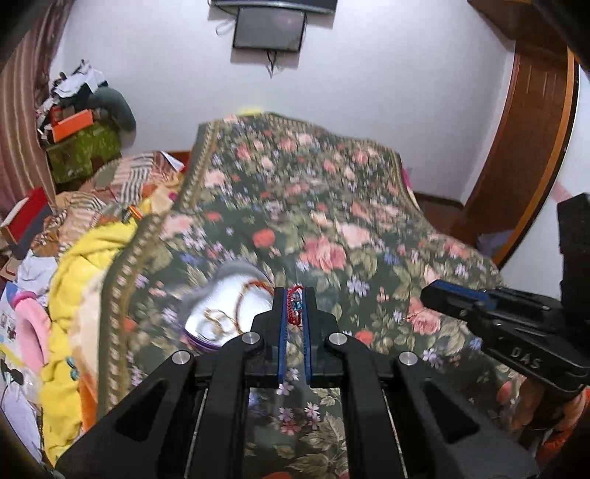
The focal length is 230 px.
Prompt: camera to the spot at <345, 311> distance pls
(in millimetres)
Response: approximately 242 mm

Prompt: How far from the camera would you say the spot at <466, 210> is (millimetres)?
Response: approximately 1802 mm

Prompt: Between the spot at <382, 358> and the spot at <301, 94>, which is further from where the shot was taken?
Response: the spot at <301, 94>

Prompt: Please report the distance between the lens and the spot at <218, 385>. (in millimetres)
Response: approximately 54 mm

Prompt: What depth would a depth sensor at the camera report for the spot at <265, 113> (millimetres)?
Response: approximately 728 mm

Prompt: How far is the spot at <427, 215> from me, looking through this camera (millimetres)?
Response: approximately 1729 mm

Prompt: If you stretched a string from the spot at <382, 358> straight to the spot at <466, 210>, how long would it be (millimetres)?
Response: approximately 2433 mm

